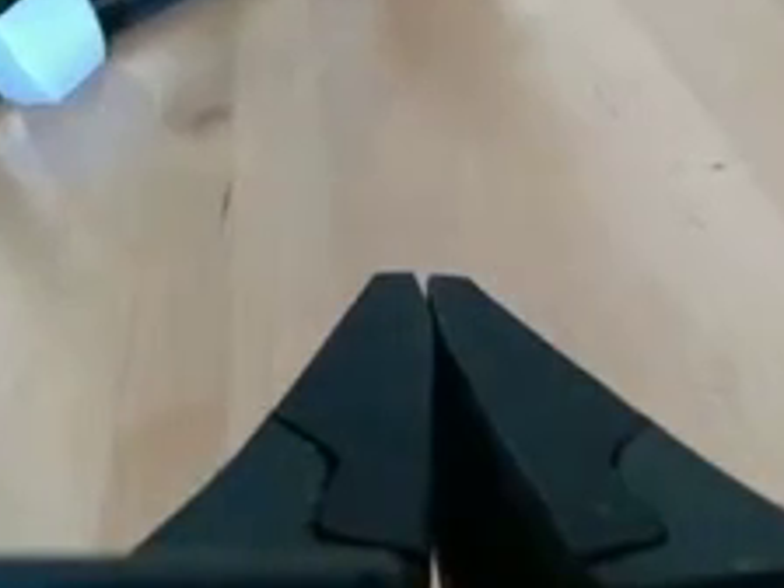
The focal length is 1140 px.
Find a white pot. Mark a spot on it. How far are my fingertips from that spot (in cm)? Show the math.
Where the fingertips would meet: at (435, 333), depth ≈ 10.9 cm
White pot: at (40, 36), depth ≈ 69.3 cm
Forward = object depth - fingertip depth = 69.3 - 10.9 = 58.4 cm
Right of the fingertips ≈ -18.3 cm
Down from the fingertips ≈ -8.0 cm
Distance = sqrt(forward^2 + right^2 + down^2) = sqrt(58.4^2 + (-18.3)^2 + (-8.0)^2) = 61.7 cm
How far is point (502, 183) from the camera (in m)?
0.419
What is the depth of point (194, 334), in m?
0.436
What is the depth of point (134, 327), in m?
0.460
